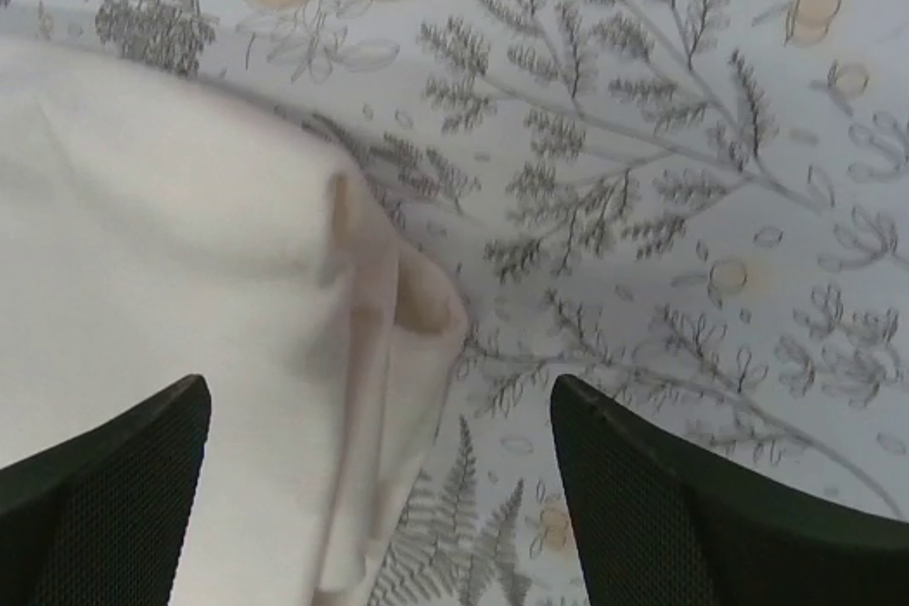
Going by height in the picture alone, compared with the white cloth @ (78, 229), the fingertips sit lower.
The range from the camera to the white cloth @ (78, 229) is 9.4in.
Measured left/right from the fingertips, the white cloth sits 4.2in to the left.
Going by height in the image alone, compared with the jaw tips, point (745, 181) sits higher.
